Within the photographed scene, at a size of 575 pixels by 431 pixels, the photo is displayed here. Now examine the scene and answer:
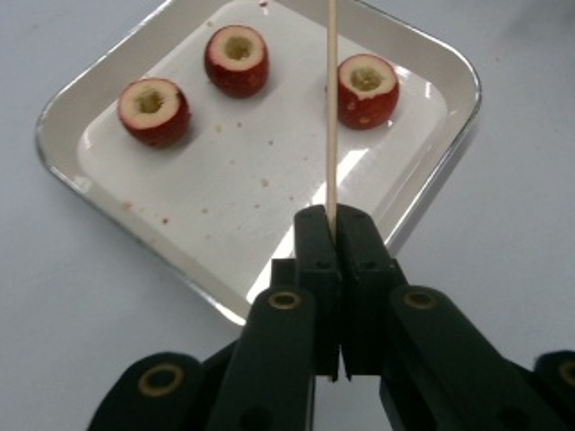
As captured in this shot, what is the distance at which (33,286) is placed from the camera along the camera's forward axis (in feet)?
0.508

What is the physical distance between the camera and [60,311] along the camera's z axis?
0.495 ft

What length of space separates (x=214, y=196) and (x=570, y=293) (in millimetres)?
146

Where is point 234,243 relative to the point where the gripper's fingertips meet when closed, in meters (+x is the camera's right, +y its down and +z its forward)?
(-0.032, 0.004, 0.044)

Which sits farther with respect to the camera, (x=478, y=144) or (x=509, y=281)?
(x=478, y=144)

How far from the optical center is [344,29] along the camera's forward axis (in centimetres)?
19.7

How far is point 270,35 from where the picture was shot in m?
0.201

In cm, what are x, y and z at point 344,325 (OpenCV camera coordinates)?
(1.2, 2.3, 8.2)

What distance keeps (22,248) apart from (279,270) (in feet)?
0.429

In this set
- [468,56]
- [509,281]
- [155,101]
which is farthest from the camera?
[468,56]

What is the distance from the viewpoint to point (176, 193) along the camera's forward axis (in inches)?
6.56

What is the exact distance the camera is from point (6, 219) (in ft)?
0.546

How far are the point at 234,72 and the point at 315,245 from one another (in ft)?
0.361

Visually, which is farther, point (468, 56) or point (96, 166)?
point (468, 56)

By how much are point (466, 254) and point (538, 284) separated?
2.9 cm

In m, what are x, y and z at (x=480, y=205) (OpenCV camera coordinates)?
(0.082, -0.004, 0.165)

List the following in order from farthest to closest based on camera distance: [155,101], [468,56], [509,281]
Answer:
[468,56], [155,101], [509,281]

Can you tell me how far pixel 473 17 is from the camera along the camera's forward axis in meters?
0.207

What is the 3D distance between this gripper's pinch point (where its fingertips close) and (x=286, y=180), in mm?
60

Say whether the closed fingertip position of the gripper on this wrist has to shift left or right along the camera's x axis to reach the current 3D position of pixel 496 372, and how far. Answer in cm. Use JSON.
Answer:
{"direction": "right", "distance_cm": 1.8}

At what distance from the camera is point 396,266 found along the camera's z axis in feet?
0.263

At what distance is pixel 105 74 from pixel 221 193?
80 mm

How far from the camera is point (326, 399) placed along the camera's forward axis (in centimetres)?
13.7

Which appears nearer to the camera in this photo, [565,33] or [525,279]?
[525,279]

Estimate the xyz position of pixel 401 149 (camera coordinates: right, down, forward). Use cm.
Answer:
(5.1, -2.9, 17.4)

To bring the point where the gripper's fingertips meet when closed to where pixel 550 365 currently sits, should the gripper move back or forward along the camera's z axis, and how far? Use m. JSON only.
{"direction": "back", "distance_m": 0.056}

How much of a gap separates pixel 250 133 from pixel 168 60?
0.205ft
